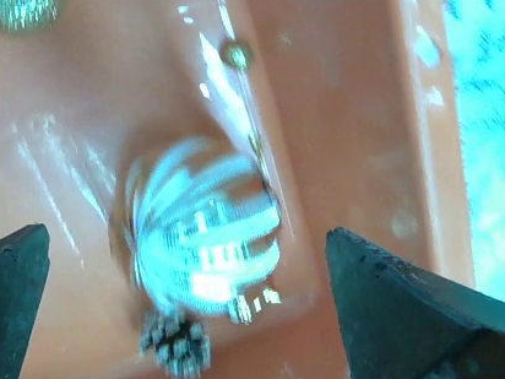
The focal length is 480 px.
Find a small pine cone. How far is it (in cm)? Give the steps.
Position in the image: (177, 346)
Opposite edges: (140, 341), (212, 353)
Span in the image = sqrt((212 - 140)**2 + (353 - 341)**2) = 73 px
Real span ~ 3.8 cm
Distance from the camera = focal length * real span / span in the image = 480 * 3.8 / 73 = 25.0 cm
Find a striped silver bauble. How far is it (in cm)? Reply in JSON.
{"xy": [202, 231], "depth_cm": 17.4}
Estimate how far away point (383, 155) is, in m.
0.164
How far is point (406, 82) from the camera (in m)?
0.138
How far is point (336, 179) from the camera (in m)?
0.206
